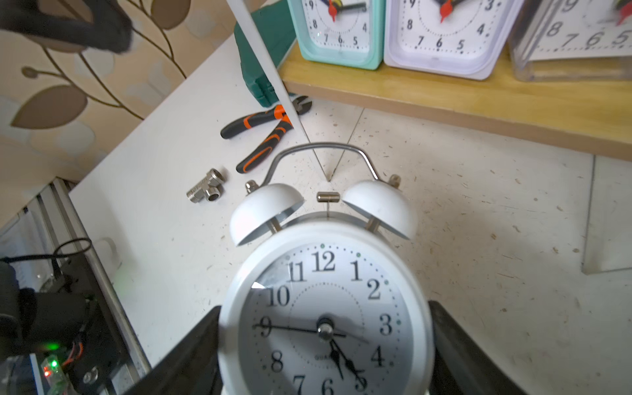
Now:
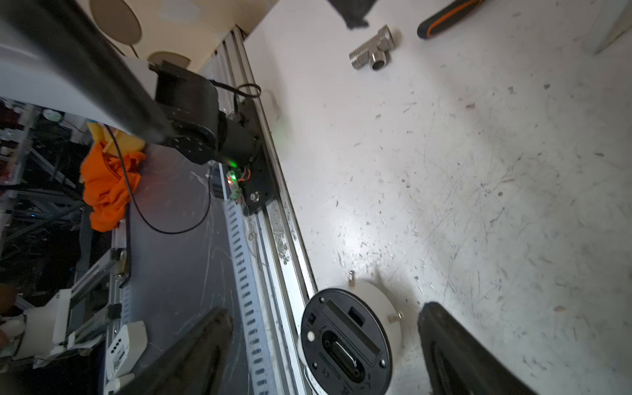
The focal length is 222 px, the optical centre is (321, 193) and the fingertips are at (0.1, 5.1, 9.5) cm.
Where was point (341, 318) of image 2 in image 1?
out of view
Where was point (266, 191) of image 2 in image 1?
[108, 359]
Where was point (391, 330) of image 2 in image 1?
out of view
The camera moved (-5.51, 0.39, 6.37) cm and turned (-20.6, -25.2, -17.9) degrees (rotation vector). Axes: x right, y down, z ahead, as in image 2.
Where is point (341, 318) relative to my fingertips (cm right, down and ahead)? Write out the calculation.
Match in image 1: out of view, so can't triangulate
Estimated depth ≈ 18.3 cm
Right of the camera ≈ 1.7 cm
Down from the camera ≈ 9.6 cm
From the fingertips = (right, down, depth) - fingertips = (1.7, 9.6, 18.3) - (0.1, 5.1, 9.5) = (1.6, 4.5, 8.8) cm
Would closing now pinch that exact spot? no
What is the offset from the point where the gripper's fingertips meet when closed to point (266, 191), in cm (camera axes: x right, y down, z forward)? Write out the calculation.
Match in image 1: (108, 359)
Lens distortion: small
Corrected for the turn = (108, 359) rotated by (20.6, 25.2, 17.9) degrees = (243, 200)
Shift in x = 243 - 266 = -23 px
Pixels from centre = 243 - 321 = -78 px
Depth = (focal length × move right - pixels from centre × move ahead) / shift = (222 × (-5.51) - (-78) × 6.37) / (-23) = (-1223.22 - (-496.86)) / (-23) = -726.36 / (-23) = 31.6 cm
Right of the camera = (x - centre x) × depth / focal length = (266 - 321) × 31.6 / 222 = -7.8 cm
Down from the camera = (y - centre y) × depth / focal length = (191 - 193) × 31.6 / 222 = -0.3 cm
From the fingertips = (right, down, depth) - fingertips = (-7.8, -0.3, 31.6) - (0.1, 5.1, 9.5) = (-7.9, -5.4, 22.1) cm
Would closing now pinch that exact spot? no
